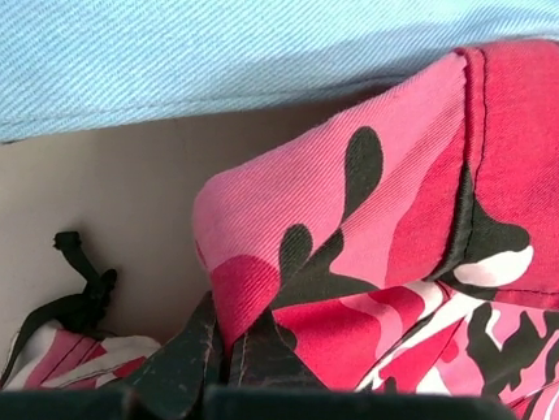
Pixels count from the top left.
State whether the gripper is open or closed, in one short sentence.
The gripper is closed, pinching some fabric.
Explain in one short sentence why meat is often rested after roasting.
Resting helps the meat keep more of its juices when it is cut.
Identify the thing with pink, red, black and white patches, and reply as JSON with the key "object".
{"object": "camouflage-patterned fabric"}
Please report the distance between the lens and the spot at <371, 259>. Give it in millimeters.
154 millimeters
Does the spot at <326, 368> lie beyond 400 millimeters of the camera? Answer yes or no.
no
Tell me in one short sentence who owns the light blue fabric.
I can't tell from the photo who owns the light blue fabric.
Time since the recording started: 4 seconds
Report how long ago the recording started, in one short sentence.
The recording started 4 seconds ago.
